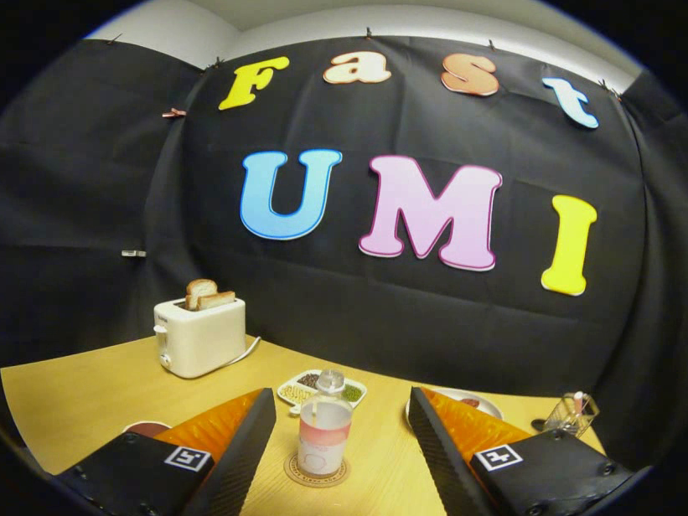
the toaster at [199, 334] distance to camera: 0.507 m.
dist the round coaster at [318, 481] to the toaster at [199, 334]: 0.415 m.
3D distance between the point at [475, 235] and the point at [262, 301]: 0.647 m.
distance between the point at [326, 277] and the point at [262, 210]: 0.321 m.
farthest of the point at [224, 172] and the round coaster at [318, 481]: The point at [224, 172].
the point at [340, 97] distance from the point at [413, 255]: 0.647 m.
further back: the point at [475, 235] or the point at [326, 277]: The point at [326, 277].
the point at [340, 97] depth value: 0.771 m.
